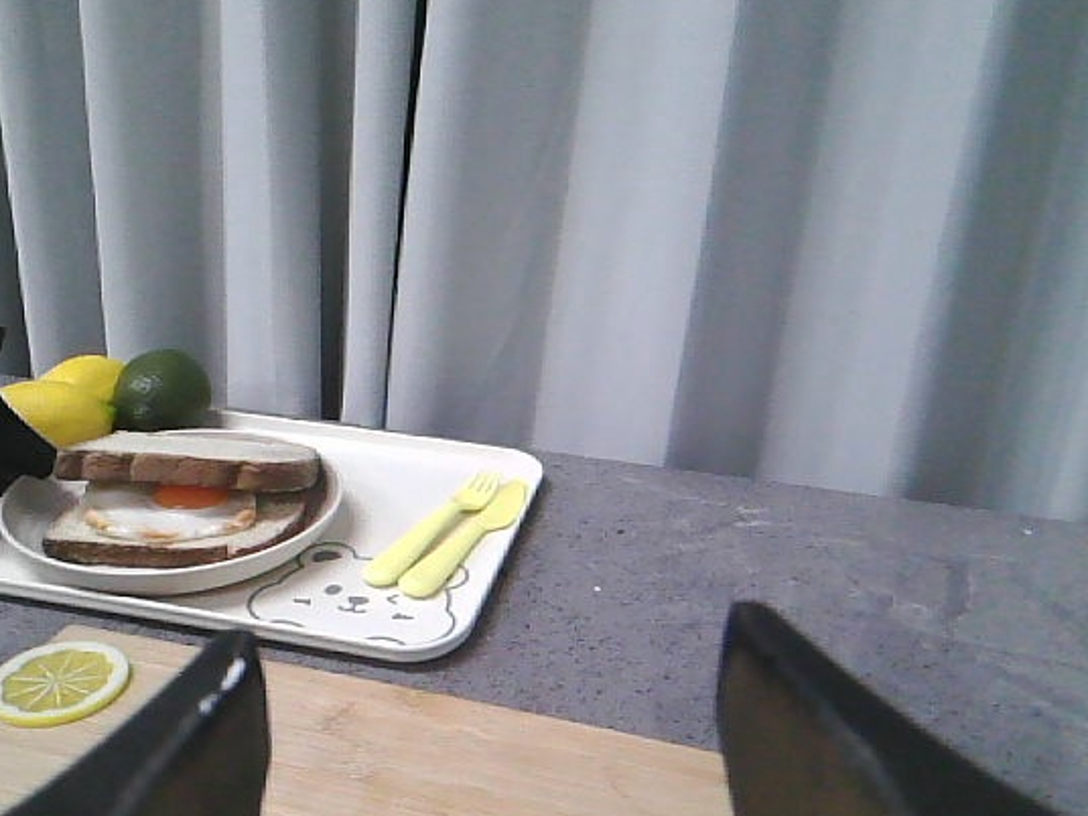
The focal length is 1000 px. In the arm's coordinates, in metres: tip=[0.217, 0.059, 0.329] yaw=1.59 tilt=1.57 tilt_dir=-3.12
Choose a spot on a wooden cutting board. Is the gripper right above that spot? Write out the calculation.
Wooden cutting board: pixel (421, 806)
Going straight down, the gripper lands: below the picture
Gap right in the picture ≈ -0.028 m
Gap up in the picture ≈ 0.214 m
Picture right, in the arm's axes = (cos(yaw), sin(yaw)) = (cos(1.59), sin(1.59)) = (-0.019, 1.000)
Picture up, in the arm's axes = (-sin(yaw), cos(yaw)) = (-1.000, -0.019)
Move = gap right * picture right + gap up * picture up = -0.028 * (-0.019, 1.000) + 0.214 * (-1.000, -0.019) = (-0.213, -0.032) m
Target = tip + move = (0.217, 0.059) + (-0.213, -0.032) = (0.004, 0.027) m
Length of the move = sqrt((-0.213)^2 + (-0.032)^2) = 0.215 m
Lined up (within 0.02 m)? 0.215 >= 0.02, so no
